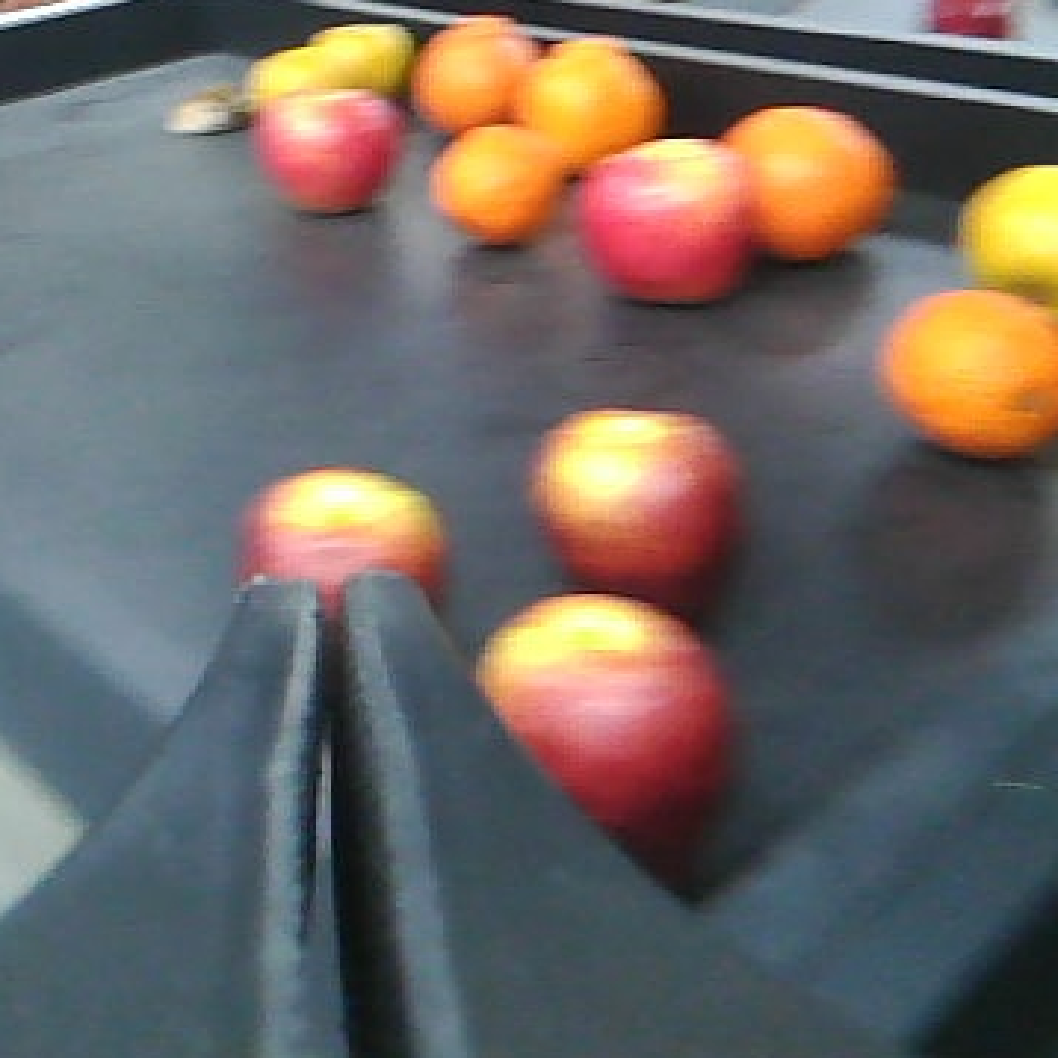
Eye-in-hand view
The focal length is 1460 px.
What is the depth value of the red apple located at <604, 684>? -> 418 millimeters.
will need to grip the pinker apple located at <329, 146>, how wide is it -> 105 millimeters.
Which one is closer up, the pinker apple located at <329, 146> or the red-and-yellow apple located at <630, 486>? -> The red-and-yellow apple.
